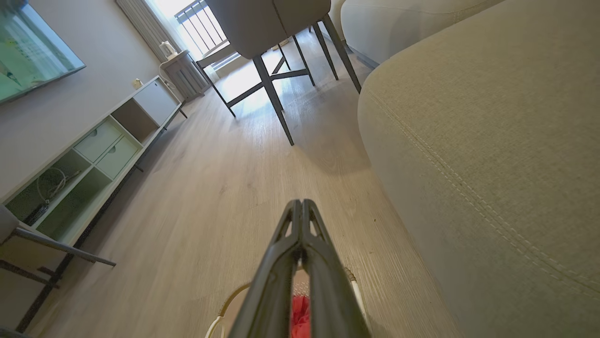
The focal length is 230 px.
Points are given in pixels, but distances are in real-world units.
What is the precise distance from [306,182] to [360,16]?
79.5cm

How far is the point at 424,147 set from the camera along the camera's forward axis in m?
0.282

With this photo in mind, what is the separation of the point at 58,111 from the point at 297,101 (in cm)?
191.3

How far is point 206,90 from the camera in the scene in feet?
11.102

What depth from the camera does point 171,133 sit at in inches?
101.63

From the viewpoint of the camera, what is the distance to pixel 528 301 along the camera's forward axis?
16.4 cm

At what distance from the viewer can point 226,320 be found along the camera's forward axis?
447 millimetres

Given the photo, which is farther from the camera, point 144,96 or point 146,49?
point 146,49

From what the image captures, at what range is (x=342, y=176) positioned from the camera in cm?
79.2

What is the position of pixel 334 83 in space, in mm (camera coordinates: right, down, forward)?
(213, -506, 1384)

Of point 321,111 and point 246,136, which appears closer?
point 321,111

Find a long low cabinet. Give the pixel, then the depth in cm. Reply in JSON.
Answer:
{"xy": [107, 140], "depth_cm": 162.3}

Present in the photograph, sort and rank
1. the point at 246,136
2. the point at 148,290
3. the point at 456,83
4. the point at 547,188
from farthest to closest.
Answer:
1. the point at 246,136
2. the point at 148,290
3. the point at 456,83
4. the point at 547,188

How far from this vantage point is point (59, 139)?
5.460 ft

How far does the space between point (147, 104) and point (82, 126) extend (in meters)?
0.529

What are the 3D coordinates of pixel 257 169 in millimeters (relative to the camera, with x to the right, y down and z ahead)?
(-201, 10, 1104)

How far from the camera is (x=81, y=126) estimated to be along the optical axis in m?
1.863

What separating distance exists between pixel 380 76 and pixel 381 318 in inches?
18.61
